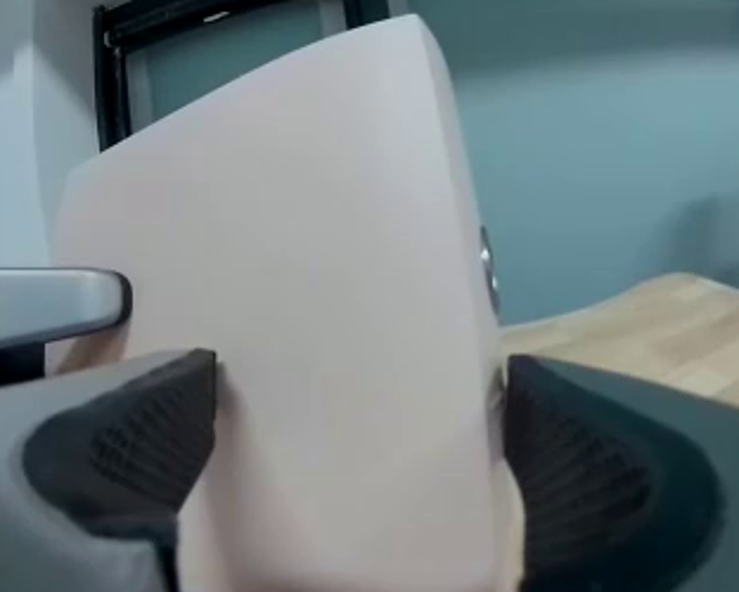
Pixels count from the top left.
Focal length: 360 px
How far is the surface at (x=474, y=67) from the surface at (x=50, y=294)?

about 107.9 cm

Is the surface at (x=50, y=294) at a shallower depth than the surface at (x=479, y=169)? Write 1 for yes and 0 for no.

1

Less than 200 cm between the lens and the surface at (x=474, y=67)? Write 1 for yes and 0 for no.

1

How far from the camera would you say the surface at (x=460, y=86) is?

about 88.1 cm

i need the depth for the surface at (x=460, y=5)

about 79.7 cm

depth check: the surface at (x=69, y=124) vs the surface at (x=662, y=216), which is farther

the surface at (x=662, y=216)

